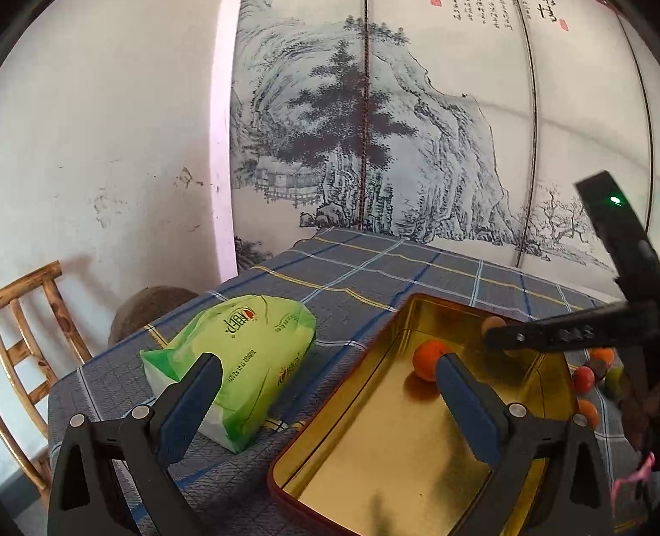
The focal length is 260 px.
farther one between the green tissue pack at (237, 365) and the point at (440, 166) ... point at (440, 166)
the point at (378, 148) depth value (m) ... 0.676
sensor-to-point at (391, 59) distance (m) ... 0.556
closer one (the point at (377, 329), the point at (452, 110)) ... point at (377, 329)
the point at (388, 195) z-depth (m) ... 0.717
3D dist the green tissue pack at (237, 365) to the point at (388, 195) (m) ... 0.665
